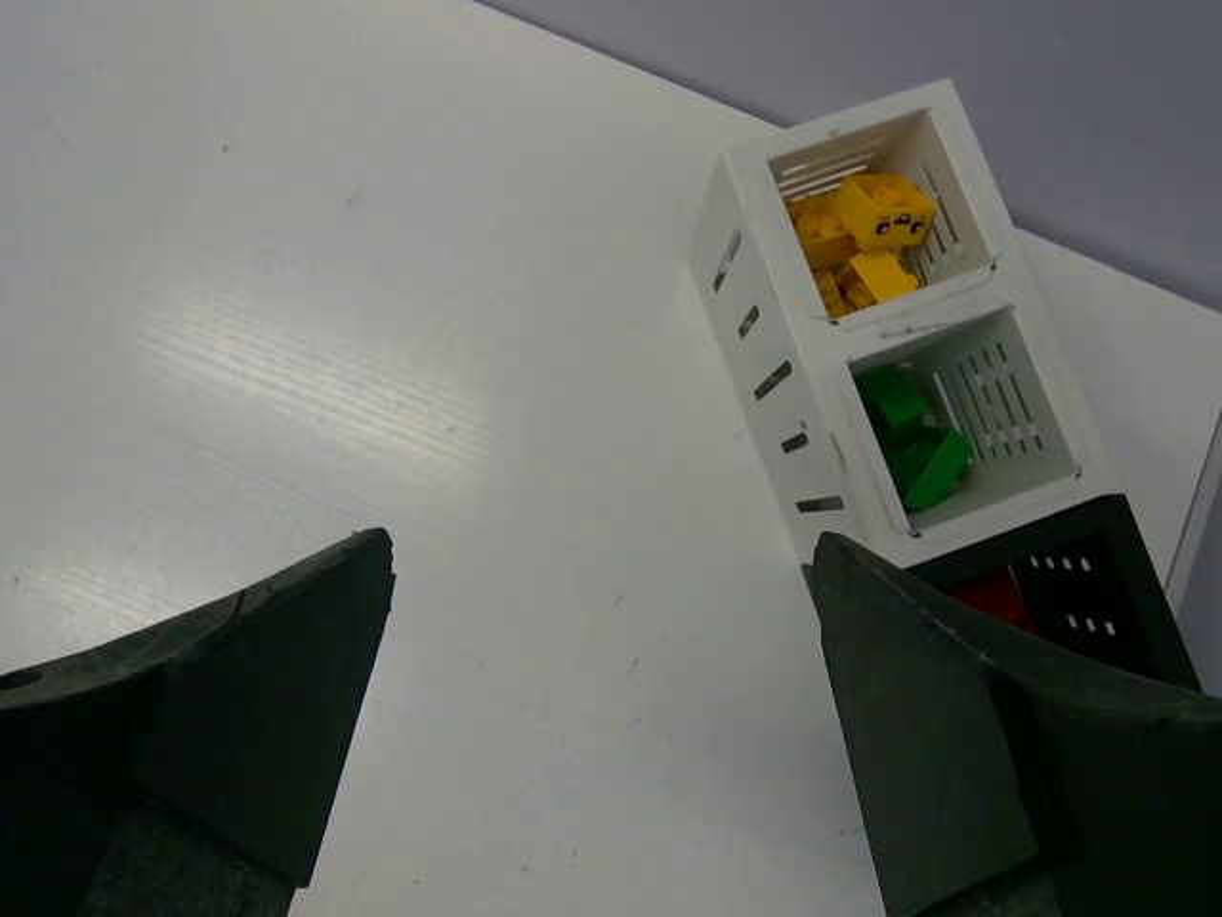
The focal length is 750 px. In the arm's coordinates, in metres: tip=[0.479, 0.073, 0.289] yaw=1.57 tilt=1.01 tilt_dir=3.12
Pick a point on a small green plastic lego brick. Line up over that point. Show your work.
Small green plastic lego brick: pixel (898, 405)
Going straight down, the gripper lands at: (604, 552)
Gap right in the image ≈ 0.145 m
Gap up in the image ≈ 0.072 m
Image right, in the arm's axes = (cos(yaw), sin(yaw)) = (cos(1.57), sin(1.57)) = (0.001, 1.000)
Image up, in the arm's axes = (-sin(yaw), cos(yaw)) = (-1.000, 0.001)
Move = gap right · image right + gap up · image up = 0.145 · (0.001, 1.000) + 0.072 · (-1.000, 0.001) = (-0.072, 0.145) m
New position = tip + move = (0.479, 0.073) + (-0.072, 0.145) = (0.407, 0.218) m
Distance to move = √((-0.072)² + 0.145²) = 0.162 m
Already lined up (within 0.02 m)? 0.162 ≥ 0.02, so no
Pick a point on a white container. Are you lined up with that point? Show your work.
White container: pixel (974, 333)
Going straight down, the gripper lands at: (604, 552)
Gap right in the image ≈ 0.167 m
Gap up in the image ≈ 0.098 m
Image right, in the arm's axes = (cos(yaw), sin(yaw)) = (cos(1.57), sin(1.57)) = (0.001, 1.000)
Image up, in the arm's axes = (-sin(yaw), cos(yaw)) = (-1.000, 0.001)
Move = gap right · image right + gap up · image up = 0.167 · (0.001, 1.000) + 0.098 · (-1.000, 0.001) = (-0.098, 0.167) m
New position = tip + move = (0.479, 0.073) + (-0.098, 0.167) = (0.381, 0.240) m
Distance to move = √((-0.098)² + 0.167²) = 0.194 m
Lined up (within 0.02 m)? 0.194 ≥ 0.02, so no
